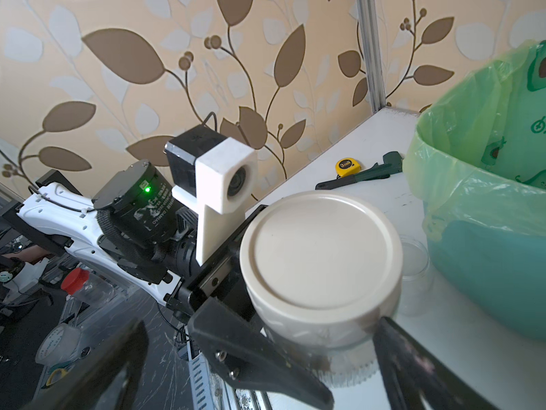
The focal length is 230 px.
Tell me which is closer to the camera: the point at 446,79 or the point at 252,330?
the point at 252,330

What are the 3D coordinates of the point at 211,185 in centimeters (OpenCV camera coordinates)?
(-3.5, -1.1, 12.8)

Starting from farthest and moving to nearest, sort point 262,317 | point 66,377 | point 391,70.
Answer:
point 391,70, point 262,317, point 66,377

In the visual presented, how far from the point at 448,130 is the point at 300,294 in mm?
313

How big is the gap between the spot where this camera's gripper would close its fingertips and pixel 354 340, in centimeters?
4.3

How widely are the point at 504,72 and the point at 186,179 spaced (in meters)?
0.399

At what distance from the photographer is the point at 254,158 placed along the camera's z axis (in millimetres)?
140

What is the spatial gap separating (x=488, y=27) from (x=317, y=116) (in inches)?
16.00

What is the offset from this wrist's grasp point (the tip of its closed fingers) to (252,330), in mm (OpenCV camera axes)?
(-6, 16, 33)

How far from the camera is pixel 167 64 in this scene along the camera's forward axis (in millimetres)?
536

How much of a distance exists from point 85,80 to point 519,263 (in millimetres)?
780

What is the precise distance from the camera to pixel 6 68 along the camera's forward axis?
427mm

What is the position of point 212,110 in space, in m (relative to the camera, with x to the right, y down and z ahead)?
(-0.170, -0.246, 0.624)

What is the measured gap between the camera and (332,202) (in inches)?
5.57

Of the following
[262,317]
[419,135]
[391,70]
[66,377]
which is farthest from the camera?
[391,70]

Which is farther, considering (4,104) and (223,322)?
(4,104)

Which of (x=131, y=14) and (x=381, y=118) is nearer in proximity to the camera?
(x=131, y=14)

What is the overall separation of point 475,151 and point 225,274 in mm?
381

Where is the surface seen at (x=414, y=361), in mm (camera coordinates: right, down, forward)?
(44, 45, 75)

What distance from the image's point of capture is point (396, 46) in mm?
672

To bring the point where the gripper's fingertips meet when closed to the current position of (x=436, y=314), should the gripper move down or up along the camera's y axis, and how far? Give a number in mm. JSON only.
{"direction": "down", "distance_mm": 111}

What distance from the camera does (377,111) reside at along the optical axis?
787 mm

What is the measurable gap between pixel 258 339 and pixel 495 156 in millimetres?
431

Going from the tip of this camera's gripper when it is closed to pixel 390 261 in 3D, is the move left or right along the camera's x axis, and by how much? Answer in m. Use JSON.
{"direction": "right", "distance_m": 0.059}

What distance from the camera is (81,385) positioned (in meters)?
0.060

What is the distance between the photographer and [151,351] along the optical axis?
1.711 ft

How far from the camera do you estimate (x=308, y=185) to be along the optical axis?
0.695 m
